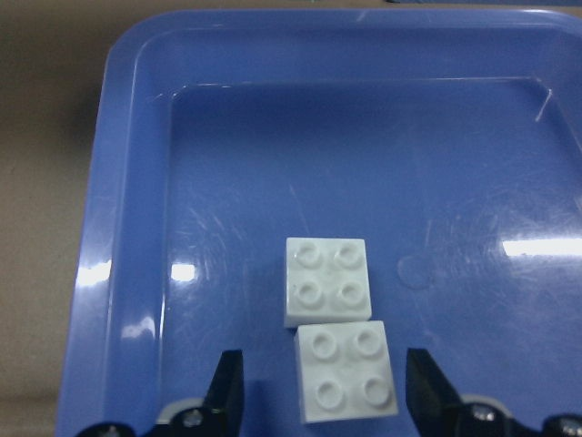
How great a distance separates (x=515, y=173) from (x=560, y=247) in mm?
43

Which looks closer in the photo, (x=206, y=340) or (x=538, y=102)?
(x=206, y=340)

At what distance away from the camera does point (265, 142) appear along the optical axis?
0.22 m

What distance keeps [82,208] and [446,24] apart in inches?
8.18

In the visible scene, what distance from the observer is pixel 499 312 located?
183 mm

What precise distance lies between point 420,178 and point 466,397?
10.2 cm

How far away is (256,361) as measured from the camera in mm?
168

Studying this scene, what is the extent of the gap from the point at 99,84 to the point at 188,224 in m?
0.10

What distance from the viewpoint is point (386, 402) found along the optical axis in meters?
0.15

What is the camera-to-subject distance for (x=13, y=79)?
228 mm

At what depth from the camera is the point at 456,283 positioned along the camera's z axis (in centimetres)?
18.8

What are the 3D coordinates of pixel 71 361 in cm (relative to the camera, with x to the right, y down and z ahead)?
(-7.1, 4.6, 13.6)

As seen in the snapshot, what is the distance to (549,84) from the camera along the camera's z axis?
246 millimetres

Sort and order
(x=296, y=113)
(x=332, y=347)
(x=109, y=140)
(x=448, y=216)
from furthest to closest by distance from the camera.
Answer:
(x=296, y=113) > (x=448, y=216) > (x=109, y=140) > (x=332, y=347)

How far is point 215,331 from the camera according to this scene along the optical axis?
0.17 meters

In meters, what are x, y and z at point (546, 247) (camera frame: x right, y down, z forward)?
(0.120, 0.014, 0.200)

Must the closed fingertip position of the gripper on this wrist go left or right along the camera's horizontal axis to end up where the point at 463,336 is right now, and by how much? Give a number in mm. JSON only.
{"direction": "right", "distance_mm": 60}

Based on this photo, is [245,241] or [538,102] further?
[538,102]

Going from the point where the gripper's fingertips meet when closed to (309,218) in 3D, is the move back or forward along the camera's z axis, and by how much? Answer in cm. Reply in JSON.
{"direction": "forward", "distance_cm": 3.9}

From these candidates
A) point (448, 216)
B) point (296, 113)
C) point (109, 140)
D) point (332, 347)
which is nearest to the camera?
point (332, 347)

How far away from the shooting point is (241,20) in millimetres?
216

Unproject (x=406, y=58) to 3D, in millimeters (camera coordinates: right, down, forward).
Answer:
(63, -89, 236)

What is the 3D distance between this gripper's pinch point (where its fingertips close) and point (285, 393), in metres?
0.02

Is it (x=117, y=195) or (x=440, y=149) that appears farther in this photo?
(x=440, y=149)

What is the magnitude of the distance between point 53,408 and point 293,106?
17.6 centimetres

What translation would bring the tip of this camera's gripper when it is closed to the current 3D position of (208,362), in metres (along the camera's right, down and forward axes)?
(-0.045, -0.001, 0.006)

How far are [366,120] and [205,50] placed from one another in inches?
3.62
